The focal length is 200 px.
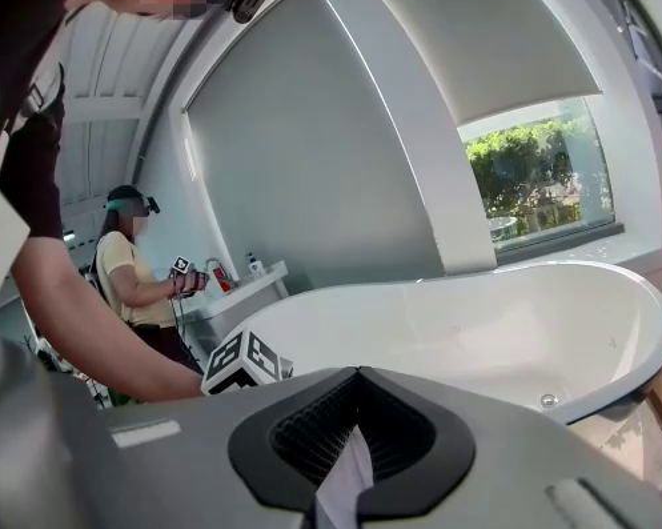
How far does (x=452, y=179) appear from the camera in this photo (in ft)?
1.957

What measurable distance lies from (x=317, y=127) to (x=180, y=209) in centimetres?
145.3

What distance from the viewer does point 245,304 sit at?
0.912m

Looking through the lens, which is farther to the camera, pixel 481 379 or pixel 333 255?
pixel 333 255

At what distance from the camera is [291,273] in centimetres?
134.2

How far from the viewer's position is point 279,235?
1286 mm

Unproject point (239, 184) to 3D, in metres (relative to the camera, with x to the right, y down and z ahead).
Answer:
(-0.653, -0.556, 1.339)

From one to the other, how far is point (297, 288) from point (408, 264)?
751 millimetres

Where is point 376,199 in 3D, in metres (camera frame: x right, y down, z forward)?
(0.209, -0.312, 0.915)

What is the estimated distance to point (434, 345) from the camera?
0.733 metres

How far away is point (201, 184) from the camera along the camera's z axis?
1.552 metres

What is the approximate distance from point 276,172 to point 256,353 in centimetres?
117.0

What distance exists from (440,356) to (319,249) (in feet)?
2.736

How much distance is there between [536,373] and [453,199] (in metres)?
0.728

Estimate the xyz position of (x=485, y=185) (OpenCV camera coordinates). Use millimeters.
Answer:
(748, -402, 785)

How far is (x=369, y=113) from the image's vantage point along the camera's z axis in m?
0.800

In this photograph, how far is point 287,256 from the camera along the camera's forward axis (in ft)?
4.297

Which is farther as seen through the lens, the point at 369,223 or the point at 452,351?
the point at 369,223

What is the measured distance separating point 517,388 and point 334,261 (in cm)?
103.7

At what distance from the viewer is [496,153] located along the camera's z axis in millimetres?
708

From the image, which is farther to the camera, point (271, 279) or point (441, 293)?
point (271, 279)
